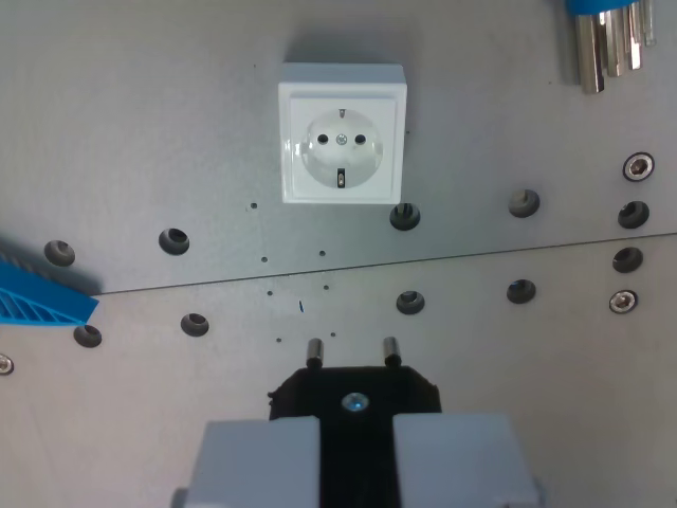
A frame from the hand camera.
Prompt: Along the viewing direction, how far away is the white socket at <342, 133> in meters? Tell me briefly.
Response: Roughly 0.320 m.

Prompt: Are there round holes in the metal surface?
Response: Yes, the metal surface has several round holes in it.

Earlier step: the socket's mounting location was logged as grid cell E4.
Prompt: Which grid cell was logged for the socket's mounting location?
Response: Grid cell E4.

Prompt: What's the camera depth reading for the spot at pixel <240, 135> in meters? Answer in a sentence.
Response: I'd estimate 0.357 m.

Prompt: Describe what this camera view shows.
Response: A gripper with pale grey jaws holds a black plug with two metal pins, facing a white power socket. They are over a grey metal surface with holes, screws and a seam running across it. Parts of blue objects show at the left edge and the top right corner.

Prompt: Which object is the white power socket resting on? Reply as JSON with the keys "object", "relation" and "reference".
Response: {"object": "white power socket", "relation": "on", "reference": "grey metal surface"}

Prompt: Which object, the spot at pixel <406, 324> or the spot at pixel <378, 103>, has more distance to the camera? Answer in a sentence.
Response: The spot at pixel <406, 324> is further.

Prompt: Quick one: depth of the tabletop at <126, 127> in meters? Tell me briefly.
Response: Depth: 0.356 m.

